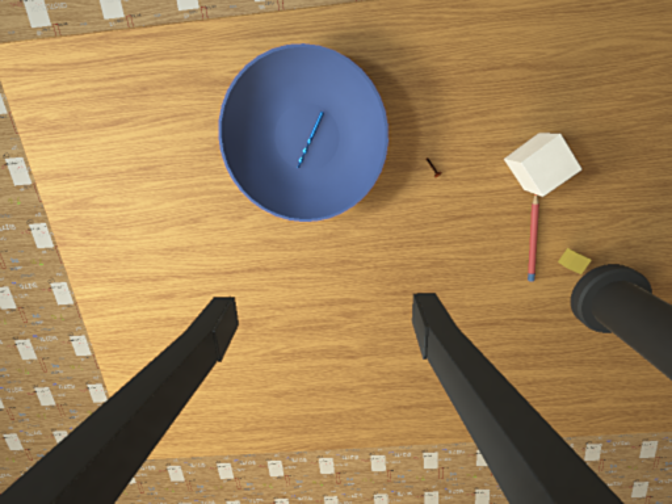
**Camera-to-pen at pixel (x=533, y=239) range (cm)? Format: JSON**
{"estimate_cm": 46.1}

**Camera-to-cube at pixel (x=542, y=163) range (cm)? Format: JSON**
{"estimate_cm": 39.5}

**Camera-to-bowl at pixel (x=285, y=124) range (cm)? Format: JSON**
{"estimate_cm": 42.8}

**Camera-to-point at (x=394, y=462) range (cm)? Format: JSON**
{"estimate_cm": 170.3}

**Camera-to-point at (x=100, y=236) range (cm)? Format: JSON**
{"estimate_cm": 48.1}

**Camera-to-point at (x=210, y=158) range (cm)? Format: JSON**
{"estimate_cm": 44.6}

